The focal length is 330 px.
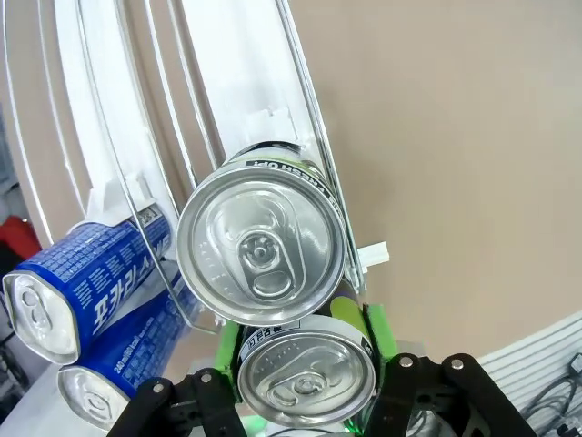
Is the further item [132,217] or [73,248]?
[132,217]

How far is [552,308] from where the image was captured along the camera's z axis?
0.285m

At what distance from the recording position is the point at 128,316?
0.171 metres

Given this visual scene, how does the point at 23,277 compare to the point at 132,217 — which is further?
the point at 132,217

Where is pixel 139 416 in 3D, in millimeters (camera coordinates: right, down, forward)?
(-48, 55, 82)

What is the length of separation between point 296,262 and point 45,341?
0.131m

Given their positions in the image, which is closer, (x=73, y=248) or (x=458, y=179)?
(x=73, y=248)

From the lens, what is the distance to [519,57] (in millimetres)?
205

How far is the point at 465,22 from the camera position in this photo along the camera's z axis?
7.79 inches

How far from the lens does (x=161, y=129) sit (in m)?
0.224

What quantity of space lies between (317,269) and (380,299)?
190mm

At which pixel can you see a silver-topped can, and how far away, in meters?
(305, 377), 0.116 meters

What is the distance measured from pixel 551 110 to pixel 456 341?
240mm

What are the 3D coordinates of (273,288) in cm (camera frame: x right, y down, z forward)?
(-0.8, 1.6, 10.1)

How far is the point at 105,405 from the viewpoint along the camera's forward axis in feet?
0.439

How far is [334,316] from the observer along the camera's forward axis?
0.398 feet

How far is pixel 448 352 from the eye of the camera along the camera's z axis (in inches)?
11.61

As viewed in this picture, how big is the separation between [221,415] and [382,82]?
0.226 meters
